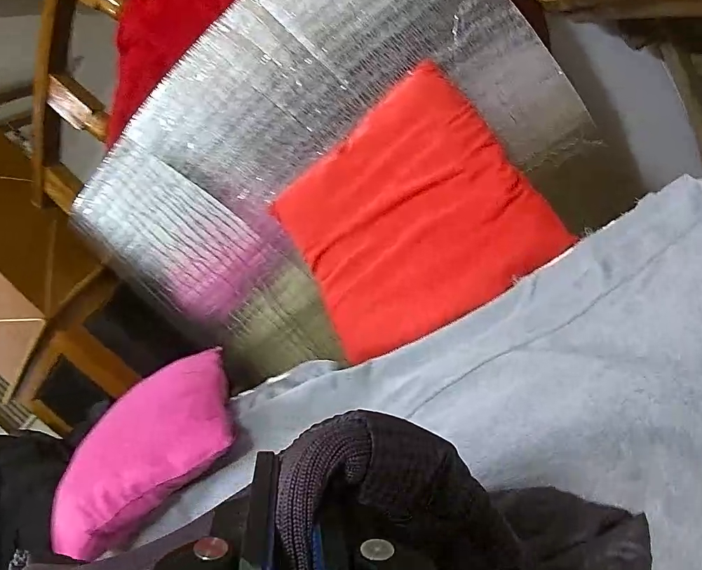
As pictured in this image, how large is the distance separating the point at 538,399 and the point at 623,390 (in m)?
0.083

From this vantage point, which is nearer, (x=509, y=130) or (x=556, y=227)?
(x=556, y=227)

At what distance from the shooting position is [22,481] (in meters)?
0.569

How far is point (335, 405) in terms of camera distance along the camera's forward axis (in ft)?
1.645

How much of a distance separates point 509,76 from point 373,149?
0.260 meters

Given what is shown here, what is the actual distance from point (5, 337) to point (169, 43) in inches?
29.76

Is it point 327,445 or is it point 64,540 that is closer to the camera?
point 327,445

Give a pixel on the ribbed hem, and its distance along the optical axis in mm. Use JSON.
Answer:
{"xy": [350, 472], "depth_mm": 107}

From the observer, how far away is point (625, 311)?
0.350 meters

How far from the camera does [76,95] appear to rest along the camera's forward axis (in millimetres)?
741

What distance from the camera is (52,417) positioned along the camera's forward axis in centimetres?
91.3

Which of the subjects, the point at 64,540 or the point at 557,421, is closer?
the point at 557,421

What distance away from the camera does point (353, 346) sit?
25.22 inches

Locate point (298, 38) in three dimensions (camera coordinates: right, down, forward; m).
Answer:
(-0.068, -0.401, 0.609)

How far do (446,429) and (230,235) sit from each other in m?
0.591

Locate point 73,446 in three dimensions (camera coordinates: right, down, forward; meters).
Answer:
(-0.630, 0.359, 0.785)

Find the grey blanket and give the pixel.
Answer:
(665,388)

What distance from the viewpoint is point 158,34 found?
620 mm

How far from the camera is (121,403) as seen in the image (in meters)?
0.654
